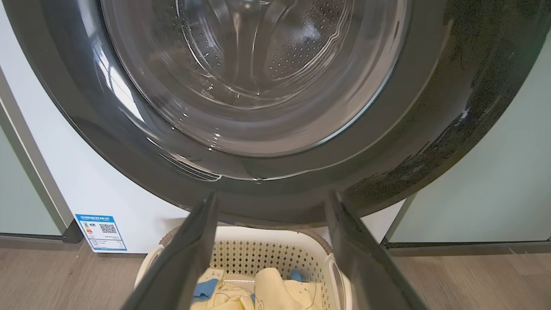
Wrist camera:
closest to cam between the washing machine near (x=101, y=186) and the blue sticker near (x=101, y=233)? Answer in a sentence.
Between the washing machine near (x=101, y=186) and the blue sticker near (x=101, y=233), the one closer to the camera is the washing machine.

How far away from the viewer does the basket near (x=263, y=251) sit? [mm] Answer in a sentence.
The distance between the lens and the basket near (x=263, y=251) is 522 mm.

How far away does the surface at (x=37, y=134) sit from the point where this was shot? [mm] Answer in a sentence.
The z-distance from the camera to the surface at (x=37, y=134) is 372 mm.

